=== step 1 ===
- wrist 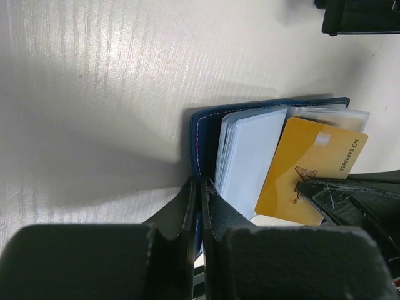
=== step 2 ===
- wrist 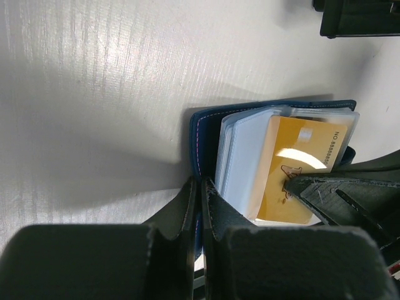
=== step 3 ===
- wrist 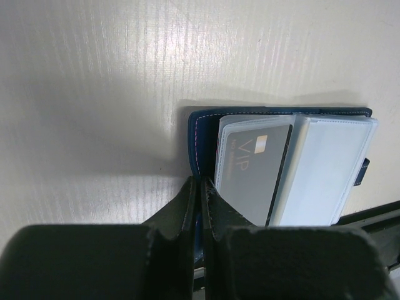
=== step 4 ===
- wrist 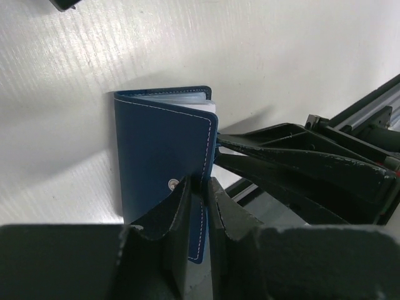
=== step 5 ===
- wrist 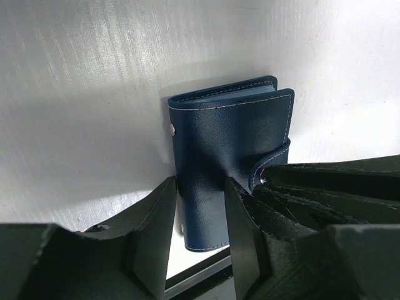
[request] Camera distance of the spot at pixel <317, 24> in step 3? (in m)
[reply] ~0.127 m.
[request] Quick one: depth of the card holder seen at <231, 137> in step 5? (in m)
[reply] ~0.138 m.
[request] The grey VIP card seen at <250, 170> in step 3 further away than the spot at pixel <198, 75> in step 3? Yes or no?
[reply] Yes.
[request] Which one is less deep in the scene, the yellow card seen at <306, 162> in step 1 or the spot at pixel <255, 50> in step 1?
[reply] The spot at pixel <255, 50> in step 1.
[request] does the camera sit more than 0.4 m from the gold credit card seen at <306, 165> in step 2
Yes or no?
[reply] No.
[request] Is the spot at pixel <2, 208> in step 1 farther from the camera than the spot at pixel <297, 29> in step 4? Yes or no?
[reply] No.
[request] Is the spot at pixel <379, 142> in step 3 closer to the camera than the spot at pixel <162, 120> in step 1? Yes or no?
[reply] No.
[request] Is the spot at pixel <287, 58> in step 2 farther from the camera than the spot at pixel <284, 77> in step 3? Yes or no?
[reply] Yes.
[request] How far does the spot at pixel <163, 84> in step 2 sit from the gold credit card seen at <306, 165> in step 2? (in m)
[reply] ~0.123 m.
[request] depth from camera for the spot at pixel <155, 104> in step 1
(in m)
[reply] ~0.118 m.
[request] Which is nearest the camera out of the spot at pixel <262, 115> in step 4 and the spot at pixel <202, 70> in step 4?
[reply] The spot at pixel <202, 70> in step 4.
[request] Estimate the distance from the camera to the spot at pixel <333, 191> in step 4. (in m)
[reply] ~0.172 m.
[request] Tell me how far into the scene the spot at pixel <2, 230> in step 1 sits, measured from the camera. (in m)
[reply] ~0.102 m.
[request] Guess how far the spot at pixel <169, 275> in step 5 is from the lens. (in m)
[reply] ~0.191 m.
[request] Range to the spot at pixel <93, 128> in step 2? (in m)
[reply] ~0.105 m.
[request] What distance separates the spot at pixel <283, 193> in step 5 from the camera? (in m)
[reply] ~0.126 m.
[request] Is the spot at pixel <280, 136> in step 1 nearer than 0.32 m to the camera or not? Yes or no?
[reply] Yes.
